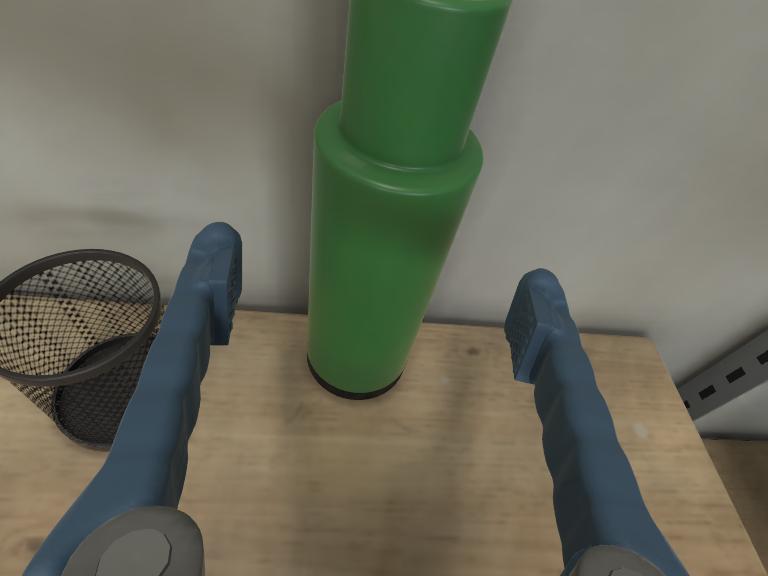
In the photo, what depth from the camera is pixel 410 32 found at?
13.3 centimetres

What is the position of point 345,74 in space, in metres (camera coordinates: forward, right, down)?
(0.162, -0.014, -0.080)

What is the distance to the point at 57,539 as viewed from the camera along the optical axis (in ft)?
0.211

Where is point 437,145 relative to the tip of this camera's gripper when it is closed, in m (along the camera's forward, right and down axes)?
(-0.012, 0.022, -0.052)

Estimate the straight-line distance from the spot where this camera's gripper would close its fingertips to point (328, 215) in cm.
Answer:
4.1

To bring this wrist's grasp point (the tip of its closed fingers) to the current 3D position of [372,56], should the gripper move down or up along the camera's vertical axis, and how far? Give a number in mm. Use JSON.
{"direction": "up", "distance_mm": 75}

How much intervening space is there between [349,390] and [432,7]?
0.770ft

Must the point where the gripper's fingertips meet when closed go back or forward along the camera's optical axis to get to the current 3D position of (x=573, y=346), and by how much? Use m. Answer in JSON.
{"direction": "back", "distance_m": 0.040}

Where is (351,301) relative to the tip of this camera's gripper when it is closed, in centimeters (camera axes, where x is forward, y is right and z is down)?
(4.7, -1.6, 1.0)

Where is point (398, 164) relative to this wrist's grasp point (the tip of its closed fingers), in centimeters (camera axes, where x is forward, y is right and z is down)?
(-0.8, 0.7, -4.6)

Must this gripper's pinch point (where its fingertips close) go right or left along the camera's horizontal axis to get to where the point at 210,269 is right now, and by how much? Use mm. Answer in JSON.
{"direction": "left", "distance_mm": 54}

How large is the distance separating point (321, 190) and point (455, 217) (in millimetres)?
60

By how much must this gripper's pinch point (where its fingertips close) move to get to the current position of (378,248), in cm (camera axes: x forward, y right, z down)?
(1.4, -0.1, -1.5)

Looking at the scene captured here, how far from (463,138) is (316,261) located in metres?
0.097

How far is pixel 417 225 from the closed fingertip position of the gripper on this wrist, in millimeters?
29

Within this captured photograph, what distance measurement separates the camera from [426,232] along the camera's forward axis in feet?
0.612

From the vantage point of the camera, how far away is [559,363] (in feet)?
0.421

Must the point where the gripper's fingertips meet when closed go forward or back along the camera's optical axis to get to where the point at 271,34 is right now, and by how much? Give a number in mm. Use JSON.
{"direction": "forward", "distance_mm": 19}

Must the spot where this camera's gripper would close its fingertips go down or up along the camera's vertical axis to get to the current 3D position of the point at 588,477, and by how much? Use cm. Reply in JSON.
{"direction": "down", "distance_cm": 4.4}

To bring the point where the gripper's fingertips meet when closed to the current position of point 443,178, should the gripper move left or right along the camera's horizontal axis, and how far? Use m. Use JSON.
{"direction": "right", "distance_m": 0.025}
